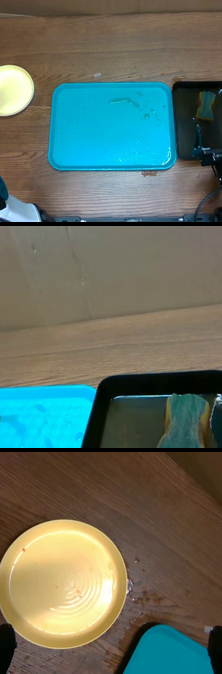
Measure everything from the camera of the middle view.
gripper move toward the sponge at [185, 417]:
9.6 centimeters to the right, then 13.5 centimeters down, then 12.3 centimeters forward
